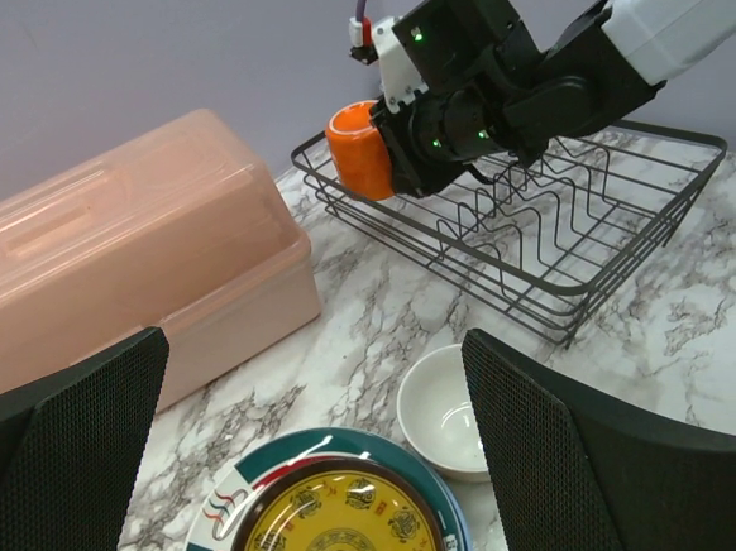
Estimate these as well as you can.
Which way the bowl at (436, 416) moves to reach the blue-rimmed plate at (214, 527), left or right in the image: left.
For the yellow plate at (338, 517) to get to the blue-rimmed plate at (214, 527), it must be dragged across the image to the left.
